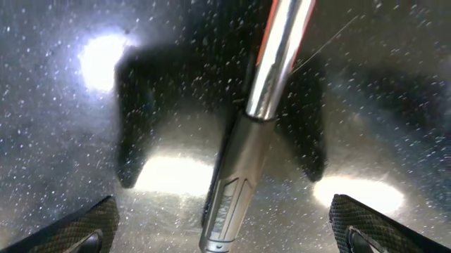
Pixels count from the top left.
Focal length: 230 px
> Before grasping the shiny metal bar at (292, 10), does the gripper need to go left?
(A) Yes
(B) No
(B) No
